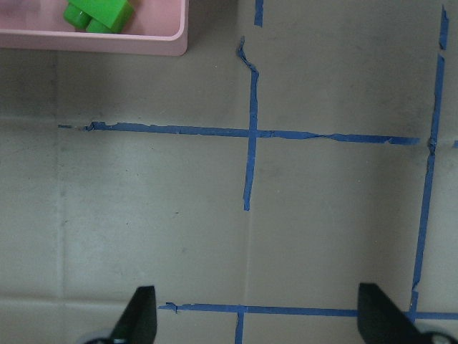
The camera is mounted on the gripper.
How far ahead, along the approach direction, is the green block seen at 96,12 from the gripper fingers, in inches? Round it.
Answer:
10 inches
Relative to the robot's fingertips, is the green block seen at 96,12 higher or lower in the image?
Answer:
higher
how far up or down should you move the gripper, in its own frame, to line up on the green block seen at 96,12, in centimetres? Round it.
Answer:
21 centimetres up
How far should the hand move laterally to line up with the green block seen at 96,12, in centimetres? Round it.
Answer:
17 centimetres to the left
